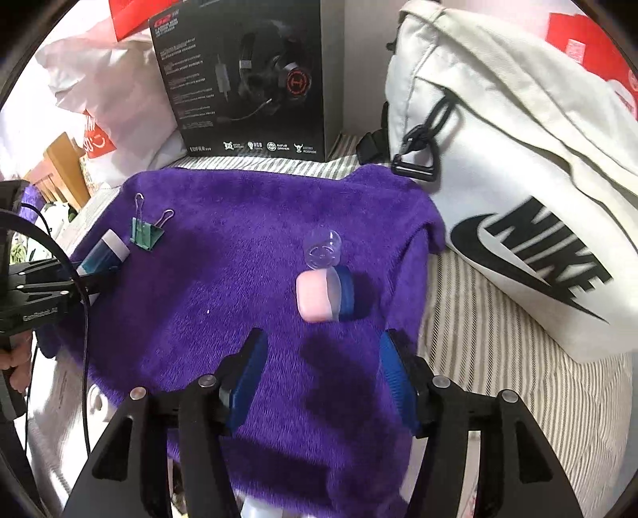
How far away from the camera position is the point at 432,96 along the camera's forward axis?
0.113 meters

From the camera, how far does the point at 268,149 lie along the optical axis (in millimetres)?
264

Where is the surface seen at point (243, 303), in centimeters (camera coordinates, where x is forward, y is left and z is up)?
(16.5, 5.7, -2.2)

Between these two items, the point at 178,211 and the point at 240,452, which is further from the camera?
the point at 178,211

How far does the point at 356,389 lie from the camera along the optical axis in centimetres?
13.0

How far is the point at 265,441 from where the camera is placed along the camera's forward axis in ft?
0.375

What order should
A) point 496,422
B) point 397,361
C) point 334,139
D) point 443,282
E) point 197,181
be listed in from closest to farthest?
point 496,422
point 397,361
point 443,282
point 197,181
point 334,139

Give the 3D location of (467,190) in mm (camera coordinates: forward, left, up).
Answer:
(130, -91, 51)

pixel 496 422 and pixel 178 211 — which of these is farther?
pixel 178 211

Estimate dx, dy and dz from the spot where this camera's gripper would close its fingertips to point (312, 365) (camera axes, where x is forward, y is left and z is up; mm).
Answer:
(11, 8, -20)

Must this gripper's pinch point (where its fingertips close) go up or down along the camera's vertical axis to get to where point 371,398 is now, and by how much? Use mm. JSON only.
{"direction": "down", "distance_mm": 37}

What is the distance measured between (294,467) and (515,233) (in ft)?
0.627

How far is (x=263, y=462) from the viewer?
107 millimetres

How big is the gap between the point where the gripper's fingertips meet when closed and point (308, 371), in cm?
2.7

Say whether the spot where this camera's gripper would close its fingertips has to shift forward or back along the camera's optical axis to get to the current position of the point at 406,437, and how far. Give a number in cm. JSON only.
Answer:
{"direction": "back", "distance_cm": 3.7}

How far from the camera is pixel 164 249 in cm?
19.6

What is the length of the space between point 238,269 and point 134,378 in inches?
4.86

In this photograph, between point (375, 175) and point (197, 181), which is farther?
point (197, 181)

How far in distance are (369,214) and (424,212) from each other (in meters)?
0.043

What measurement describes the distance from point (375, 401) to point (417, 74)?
0.202 metres

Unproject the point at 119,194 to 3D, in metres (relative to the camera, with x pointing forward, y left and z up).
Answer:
(0.209, 0.247, 0.093)

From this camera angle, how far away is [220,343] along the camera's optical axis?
0.149m

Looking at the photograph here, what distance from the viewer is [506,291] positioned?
0.154 meters

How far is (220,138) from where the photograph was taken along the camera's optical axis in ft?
0.857

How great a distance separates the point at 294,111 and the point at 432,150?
15.9 centimetres

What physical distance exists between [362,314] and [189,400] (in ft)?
0.384

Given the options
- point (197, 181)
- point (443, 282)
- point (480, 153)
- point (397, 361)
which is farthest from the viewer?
point (197, 181)
